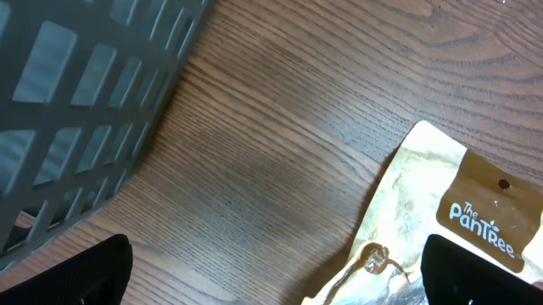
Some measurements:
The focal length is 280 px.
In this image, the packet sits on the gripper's right.
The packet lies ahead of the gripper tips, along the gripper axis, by 96 mm.
